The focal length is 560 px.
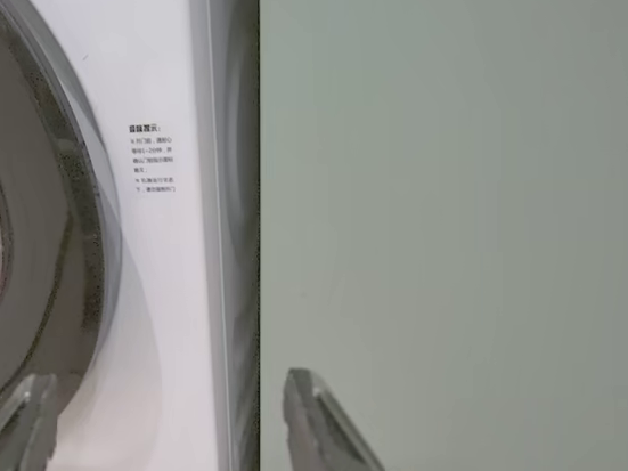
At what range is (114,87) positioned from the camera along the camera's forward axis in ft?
1.183

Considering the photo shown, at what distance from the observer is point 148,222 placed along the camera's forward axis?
15.70 inches

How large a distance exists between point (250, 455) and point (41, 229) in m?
0.337

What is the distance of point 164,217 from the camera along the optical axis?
1.301 ft

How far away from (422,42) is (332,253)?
0.144 metres

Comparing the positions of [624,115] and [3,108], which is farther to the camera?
[624,115]

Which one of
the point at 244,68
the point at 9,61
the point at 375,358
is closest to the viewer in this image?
the point at 9,61

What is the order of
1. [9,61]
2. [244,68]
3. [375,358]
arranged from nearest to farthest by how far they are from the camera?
1. [9,61]
2. [244,68]
3. [375,358]

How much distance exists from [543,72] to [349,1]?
0.121 meters

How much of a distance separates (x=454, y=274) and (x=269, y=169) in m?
0.149

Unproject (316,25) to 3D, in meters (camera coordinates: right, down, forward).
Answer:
(0.000, -0.125, 0.361)

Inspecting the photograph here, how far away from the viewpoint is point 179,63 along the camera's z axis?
35.7cm

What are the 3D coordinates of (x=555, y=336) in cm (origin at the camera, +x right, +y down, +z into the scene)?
(16.9, 7.5, 44.7)

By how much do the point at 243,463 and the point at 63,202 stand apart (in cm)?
33.8

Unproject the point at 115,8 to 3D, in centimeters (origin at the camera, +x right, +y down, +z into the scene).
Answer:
(-12.1, -14.2, 34.3)

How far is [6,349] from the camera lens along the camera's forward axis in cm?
42.0

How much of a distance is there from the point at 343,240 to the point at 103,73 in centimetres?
20.0

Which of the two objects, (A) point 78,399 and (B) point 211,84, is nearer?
(B) point 211,84

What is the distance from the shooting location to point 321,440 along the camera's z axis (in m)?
0.087

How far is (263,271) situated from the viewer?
42.1 cm

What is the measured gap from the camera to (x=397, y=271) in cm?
42.4

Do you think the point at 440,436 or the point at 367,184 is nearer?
the point at 367,184

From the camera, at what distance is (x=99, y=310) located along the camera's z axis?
0.397 metres
